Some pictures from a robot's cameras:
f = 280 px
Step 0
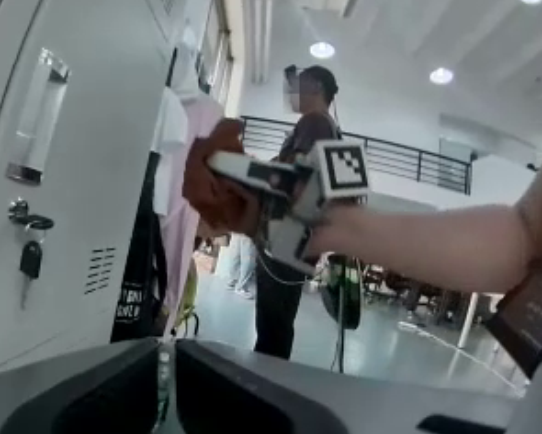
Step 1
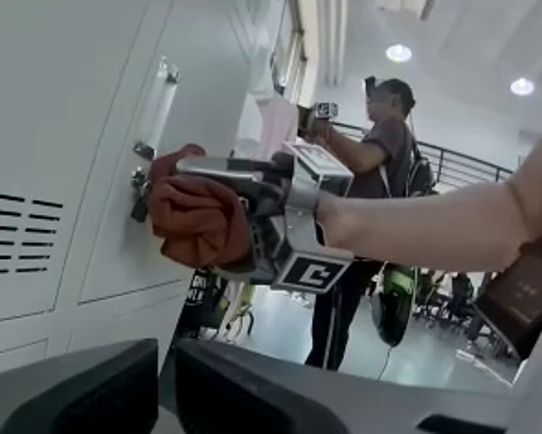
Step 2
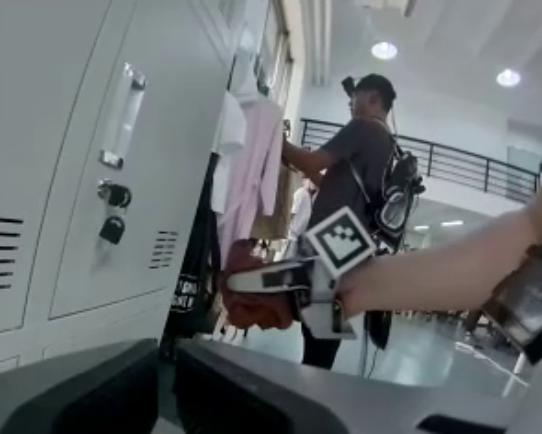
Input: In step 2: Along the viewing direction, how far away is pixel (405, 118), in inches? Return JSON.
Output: {"estimate_in": 179.2}
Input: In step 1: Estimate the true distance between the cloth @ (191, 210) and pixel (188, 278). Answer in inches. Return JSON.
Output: {"estimate_in": 10.6}
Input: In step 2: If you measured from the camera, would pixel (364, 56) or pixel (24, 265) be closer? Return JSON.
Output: {"estimate": "pixel (24, 265)"}
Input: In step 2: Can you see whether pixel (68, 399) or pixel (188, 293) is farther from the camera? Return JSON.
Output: {"estimate": "pixel (188, 293)"}
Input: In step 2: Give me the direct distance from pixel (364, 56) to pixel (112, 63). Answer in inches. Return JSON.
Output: {"estimate_in": 201.4}
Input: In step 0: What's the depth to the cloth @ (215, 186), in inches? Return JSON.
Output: {"estimate_in": 12.4}
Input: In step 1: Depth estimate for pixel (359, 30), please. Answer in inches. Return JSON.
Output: {"estimate_in": 159.0}
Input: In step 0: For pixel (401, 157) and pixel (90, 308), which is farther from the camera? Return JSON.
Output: {"estimate": "pixel (401, 157)"}
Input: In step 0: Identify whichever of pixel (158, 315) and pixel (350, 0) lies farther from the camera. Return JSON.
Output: {"estimate": "pixel (350, 0)"}
